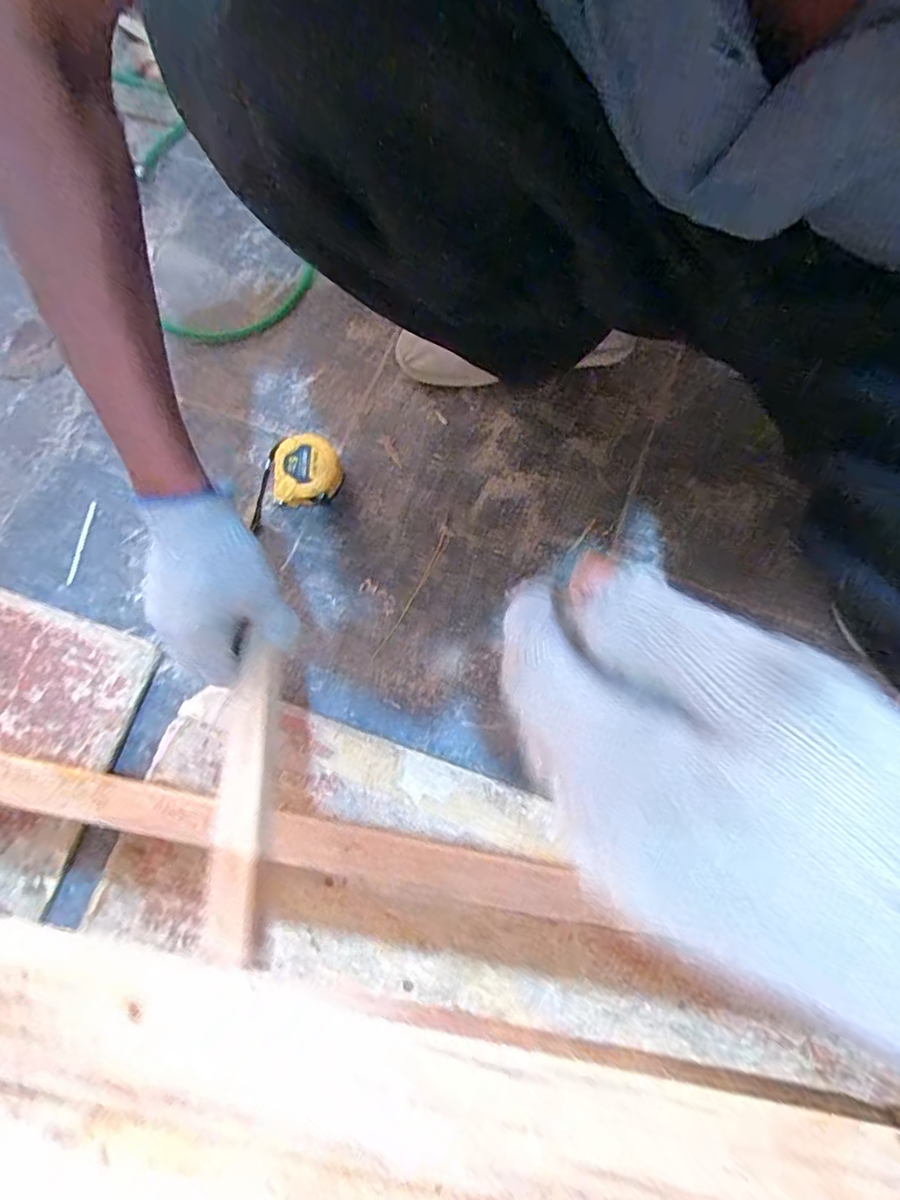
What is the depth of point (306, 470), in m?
0.567
